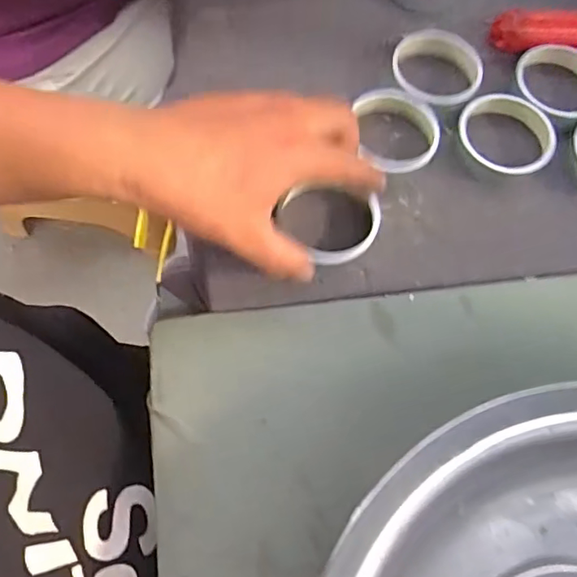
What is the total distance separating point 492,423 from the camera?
264 millimetres

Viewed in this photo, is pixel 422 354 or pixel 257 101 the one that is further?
pixel 422 354

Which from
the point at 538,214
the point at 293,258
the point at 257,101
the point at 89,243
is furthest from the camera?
the point at 89,243

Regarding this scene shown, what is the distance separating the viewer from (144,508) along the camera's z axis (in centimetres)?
33.7

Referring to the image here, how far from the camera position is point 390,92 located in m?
0.377

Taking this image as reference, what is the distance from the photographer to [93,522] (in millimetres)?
304

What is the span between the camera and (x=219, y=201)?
279mm

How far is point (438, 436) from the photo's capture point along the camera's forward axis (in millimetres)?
256

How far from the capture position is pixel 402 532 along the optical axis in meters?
0.261

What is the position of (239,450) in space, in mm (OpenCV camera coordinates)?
(-29, 96, 320)

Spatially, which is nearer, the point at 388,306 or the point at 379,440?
the point at 379,440

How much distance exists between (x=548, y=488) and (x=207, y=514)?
0.590 feet

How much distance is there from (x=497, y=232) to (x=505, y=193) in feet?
0.096

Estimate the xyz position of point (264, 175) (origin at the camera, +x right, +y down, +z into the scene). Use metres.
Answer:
(-0.013, -0.060, 0.285)

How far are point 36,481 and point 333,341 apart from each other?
17.9cm

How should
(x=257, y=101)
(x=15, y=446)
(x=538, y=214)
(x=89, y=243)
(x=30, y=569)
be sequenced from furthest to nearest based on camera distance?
(x=89, y=243), (x=538, y=214), (x=257, y=101), (x=15, y=446), (x=30, y=569)

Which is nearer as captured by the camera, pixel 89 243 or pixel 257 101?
pixel 257 101

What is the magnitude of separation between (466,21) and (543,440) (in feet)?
1.055

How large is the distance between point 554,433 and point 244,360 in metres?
0.176

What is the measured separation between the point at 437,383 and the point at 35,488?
23.1cm

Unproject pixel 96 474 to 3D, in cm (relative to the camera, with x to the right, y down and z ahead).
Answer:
(-11.2, 10.8, 31.4)

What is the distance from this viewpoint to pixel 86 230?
109.2cm

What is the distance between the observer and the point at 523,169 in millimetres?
357
